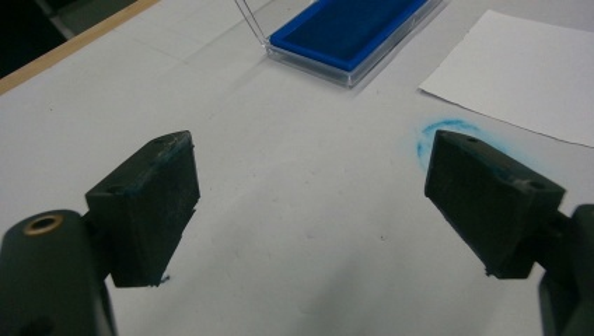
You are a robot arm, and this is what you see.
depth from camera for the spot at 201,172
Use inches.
Approximately 7.7 in
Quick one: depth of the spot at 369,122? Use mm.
Approximately 196 mm
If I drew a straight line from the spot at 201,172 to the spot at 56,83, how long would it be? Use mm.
Approximately 227 mm
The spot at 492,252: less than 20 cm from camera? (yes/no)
Yes
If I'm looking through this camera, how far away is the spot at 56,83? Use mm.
Approximately 302 mm
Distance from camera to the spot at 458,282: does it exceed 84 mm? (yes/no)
Yes
